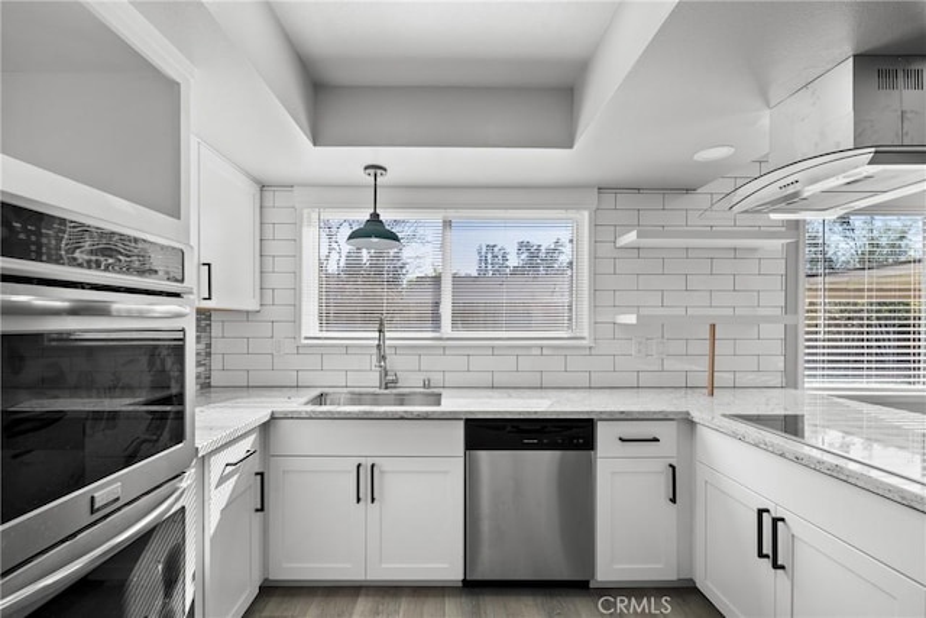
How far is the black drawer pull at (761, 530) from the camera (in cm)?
182.6
